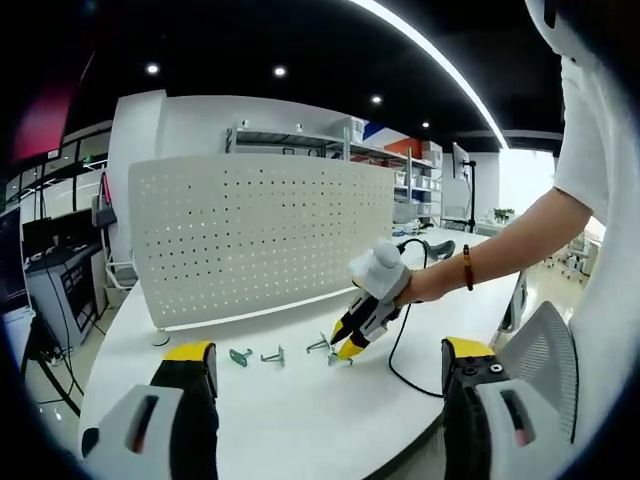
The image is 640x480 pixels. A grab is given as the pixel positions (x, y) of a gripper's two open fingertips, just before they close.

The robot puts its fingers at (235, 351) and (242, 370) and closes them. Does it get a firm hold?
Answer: No

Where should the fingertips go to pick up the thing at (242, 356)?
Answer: [[224, 351], [256, 369]]

